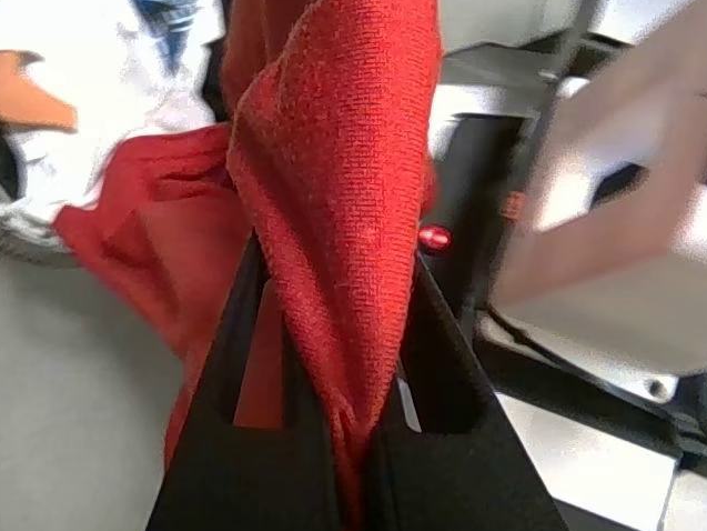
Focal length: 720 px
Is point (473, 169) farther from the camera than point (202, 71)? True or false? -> True.
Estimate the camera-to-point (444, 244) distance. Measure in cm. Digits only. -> 72.5
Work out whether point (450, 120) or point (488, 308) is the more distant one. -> point (450, 120)
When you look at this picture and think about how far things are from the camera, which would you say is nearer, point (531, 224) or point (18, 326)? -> point (531, 224)
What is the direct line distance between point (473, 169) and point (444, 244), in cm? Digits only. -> 8.4
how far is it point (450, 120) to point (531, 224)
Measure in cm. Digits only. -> 26.9
